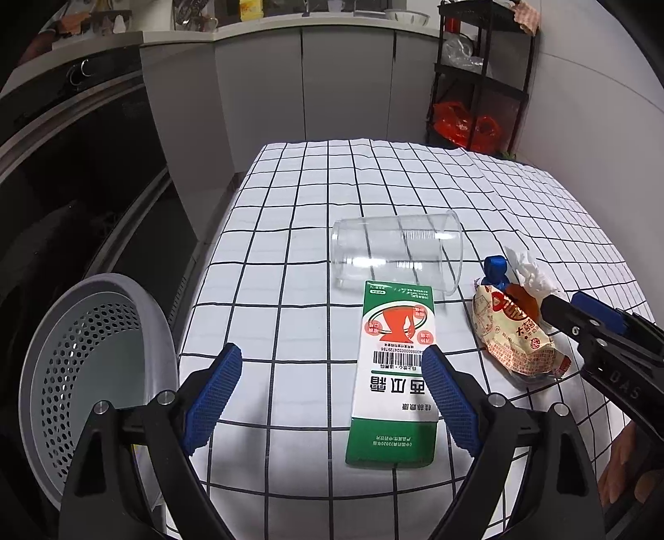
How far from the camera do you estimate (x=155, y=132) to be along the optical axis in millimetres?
450

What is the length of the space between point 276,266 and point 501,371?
212 millimetres

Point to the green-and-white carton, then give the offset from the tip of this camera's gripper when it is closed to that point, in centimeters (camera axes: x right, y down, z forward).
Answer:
[394,374], offset (3.6, 2.1, 0.7)

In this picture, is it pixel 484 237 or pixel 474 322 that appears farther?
pixel 484 237

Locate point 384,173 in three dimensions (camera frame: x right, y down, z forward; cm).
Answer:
(7.6, -15.1, 34.2)

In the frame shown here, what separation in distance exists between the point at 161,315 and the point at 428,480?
23.1cm

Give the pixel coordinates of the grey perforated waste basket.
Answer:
(95, 353)

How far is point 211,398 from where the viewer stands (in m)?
0.077

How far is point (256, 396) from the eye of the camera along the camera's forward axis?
151mm

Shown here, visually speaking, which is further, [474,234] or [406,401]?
[474,234]

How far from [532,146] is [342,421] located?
90.0 centimetres

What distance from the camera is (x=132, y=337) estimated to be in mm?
249

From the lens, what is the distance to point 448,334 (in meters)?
0.181

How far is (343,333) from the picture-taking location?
18.3cm

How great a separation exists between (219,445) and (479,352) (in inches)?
7.83

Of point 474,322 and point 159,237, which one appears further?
point 159,237

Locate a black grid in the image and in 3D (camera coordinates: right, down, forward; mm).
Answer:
(315, 207), at (-19, -80, 286)

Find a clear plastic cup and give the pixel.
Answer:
(398, 253)

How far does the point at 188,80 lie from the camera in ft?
1.733

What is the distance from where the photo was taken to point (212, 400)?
7.7 cm

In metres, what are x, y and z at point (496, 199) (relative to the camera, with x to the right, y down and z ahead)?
(0.243, -0.116, 0.307)
